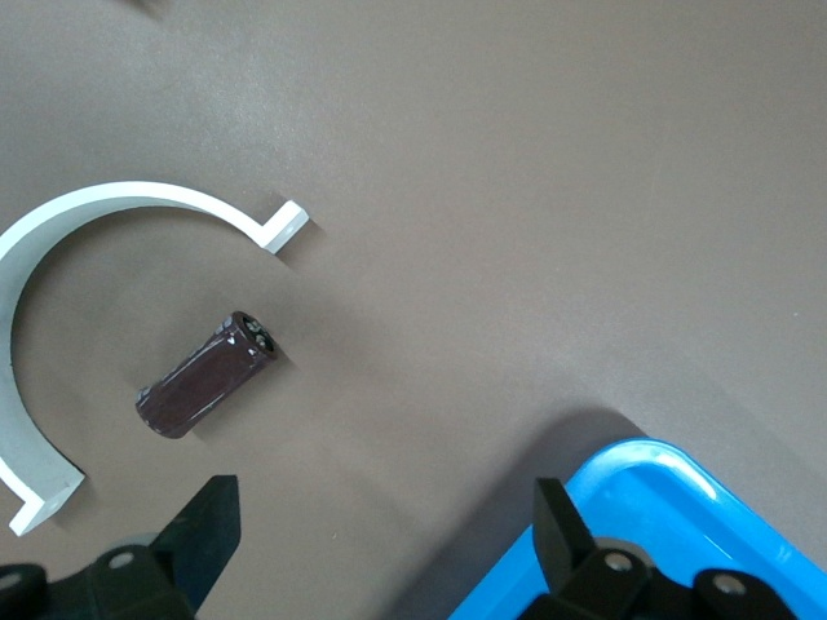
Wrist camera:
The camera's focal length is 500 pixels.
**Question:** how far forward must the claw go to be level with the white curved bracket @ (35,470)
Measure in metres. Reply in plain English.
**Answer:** Depth-wise, along the approach, the white curved bracket @ (35,470) lies in front of the fingers by 0.074 metres.

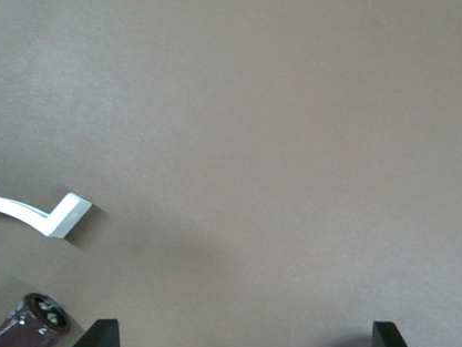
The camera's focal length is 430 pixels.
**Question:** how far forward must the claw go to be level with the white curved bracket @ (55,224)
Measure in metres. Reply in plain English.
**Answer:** Depth-wise, along the approach, the white curved bracket @ (55,224) lies in front of the fingers by 0.060 metres.

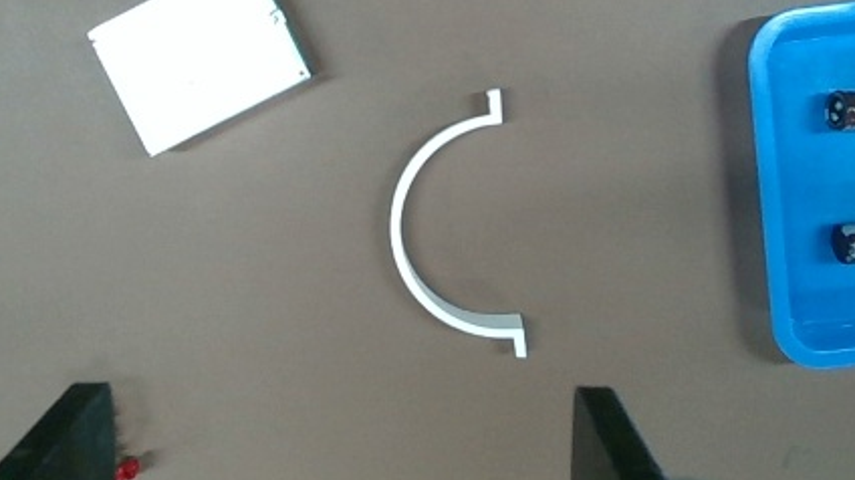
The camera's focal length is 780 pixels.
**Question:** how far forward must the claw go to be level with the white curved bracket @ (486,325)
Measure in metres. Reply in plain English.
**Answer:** Depth-wise, along the approach, the white curved bracket @ (486,325) lies in front of the fingers by 0.409 metres.

